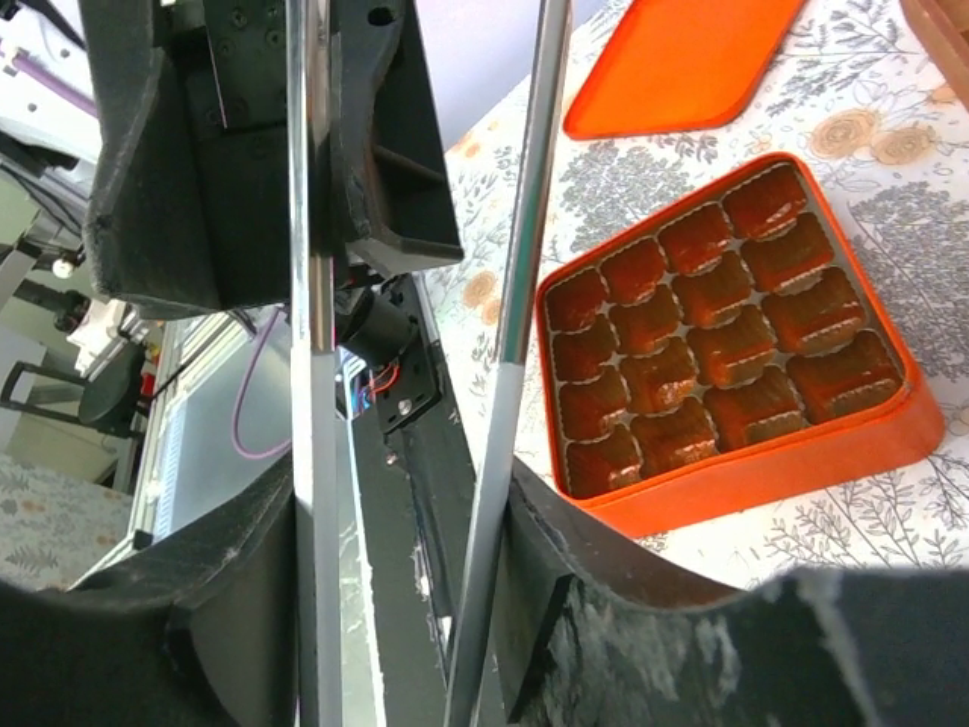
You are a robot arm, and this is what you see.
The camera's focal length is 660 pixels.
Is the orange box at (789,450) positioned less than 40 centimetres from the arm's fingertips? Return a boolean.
true
